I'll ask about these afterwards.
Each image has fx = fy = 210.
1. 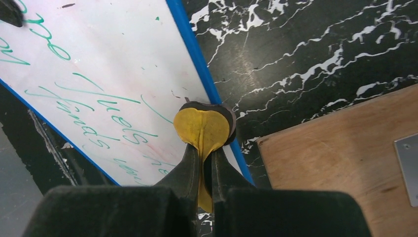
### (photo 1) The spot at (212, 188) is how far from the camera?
About 0.076 m.

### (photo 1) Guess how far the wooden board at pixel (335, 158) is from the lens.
About 0.289 m.

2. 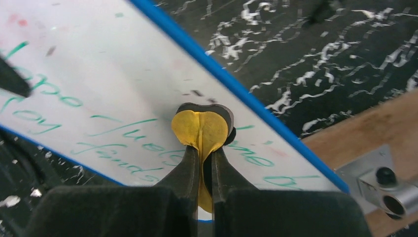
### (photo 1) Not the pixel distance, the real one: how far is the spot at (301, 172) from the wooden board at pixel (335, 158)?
About 0.050 m.

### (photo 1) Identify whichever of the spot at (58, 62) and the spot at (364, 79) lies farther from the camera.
The spot at (364, 79).

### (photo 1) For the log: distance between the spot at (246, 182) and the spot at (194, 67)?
About 0.076 m.

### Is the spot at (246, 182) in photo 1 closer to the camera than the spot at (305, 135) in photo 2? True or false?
True.

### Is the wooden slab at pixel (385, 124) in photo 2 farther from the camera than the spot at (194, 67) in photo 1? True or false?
True.

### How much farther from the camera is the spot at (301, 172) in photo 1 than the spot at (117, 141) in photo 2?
0.110 m.

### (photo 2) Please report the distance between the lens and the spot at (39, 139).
About 0.207 m.

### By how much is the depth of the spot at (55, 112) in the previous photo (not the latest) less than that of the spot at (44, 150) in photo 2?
0.053 m.

